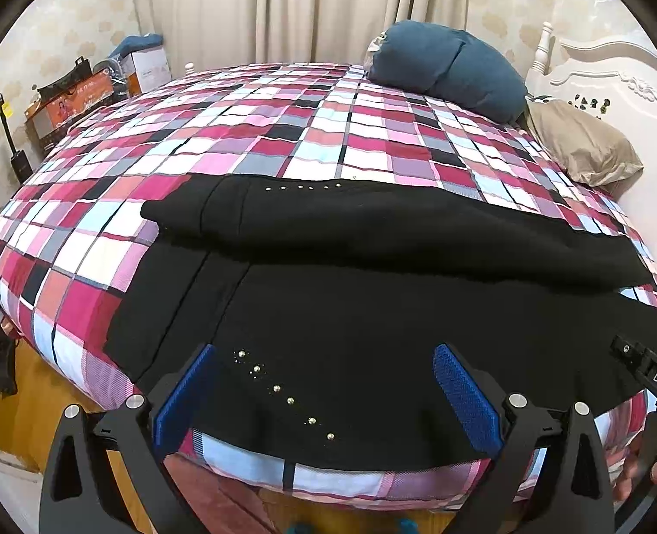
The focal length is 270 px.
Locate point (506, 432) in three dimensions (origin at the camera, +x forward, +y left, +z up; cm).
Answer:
(5.3, -5.3, -4.8)

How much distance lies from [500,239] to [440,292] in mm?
77

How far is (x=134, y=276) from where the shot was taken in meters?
0.195

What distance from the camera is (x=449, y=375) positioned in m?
0.096

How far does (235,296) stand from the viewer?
0.627 ft

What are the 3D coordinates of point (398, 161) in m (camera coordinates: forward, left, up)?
(0.353, -0.101, 0.152)

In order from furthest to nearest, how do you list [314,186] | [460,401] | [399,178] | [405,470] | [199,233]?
[399,178], [314,186], [199,233], [405,470], [460,401]

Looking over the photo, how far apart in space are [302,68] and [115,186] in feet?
3.063

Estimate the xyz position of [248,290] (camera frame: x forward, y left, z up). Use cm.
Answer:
(19.5, 6.1, -1.8)

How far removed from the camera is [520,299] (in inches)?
7.88

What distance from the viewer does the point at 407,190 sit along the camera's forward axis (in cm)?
22.5

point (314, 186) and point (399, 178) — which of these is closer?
point (314, 186)

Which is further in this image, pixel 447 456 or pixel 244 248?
pixel 244 248

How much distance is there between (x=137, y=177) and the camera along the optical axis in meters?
0.300

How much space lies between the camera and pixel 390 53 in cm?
58.7

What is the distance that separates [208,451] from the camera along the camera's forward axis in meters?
0.137

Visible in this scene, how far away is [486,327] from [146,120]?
793 millimetres

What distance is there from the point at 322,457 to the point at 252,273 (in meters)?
0.145

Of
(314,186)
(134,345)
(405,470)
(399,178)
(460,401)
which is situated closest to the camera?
(460,401)

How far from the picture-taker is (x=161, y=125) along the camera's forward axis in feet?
1.442

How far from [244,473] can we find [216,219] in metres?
0.197

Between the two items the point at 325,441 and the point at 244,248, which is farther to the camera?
the point at 244,248

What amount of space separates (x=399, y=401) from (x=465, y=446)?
0.202ft
